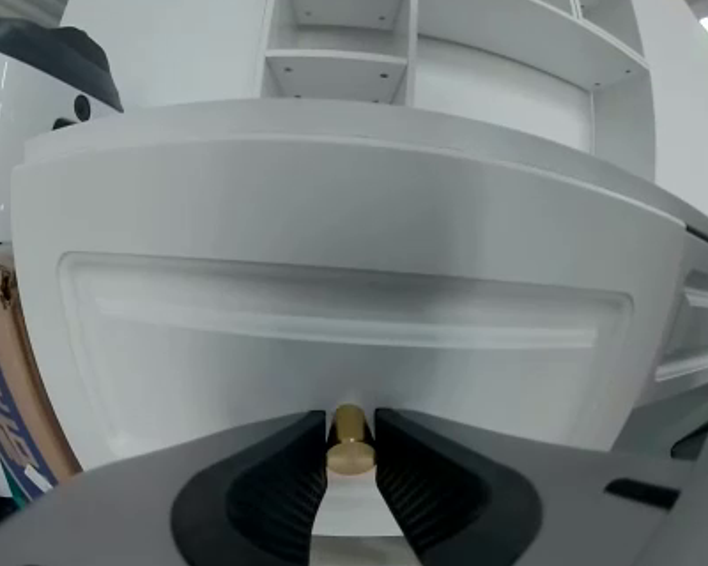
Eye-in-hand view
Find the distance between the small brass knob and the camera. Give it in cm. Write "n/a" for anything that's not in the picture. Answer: The distance from the camera to the small brass knob is 10 centimetres.
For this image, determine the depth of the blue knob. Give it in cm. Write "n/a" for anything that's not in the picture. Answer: n/a
